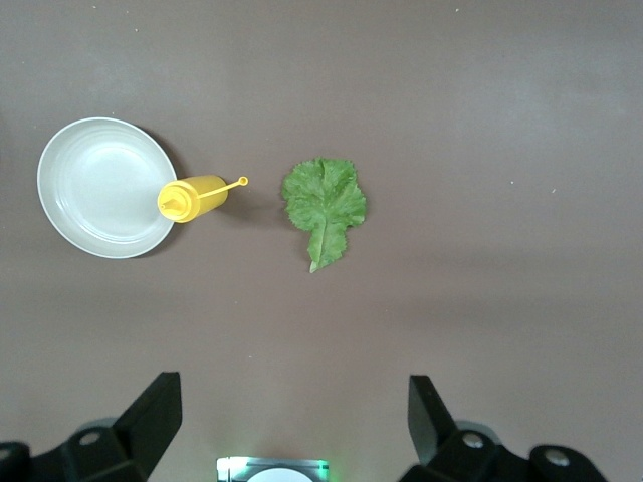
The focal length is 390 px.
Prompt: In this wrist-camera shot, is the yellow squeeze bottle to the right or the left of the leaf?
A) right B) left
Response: B

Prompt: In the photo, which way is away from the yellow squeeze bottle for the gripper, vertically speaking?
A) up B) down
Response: B

